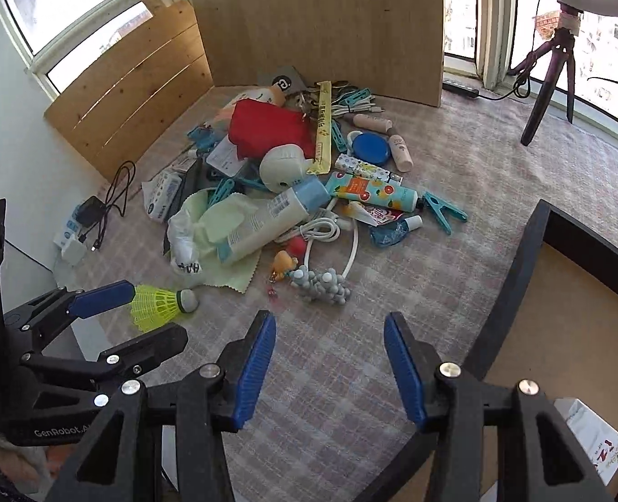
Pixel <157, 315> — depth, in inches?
11.2
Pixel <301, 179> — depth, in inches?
12.1
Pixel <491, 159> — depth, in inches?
11.5
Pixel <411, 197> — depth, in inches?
10.8
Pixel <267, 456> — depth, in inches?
8.4
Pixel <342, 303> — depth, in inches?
10.3
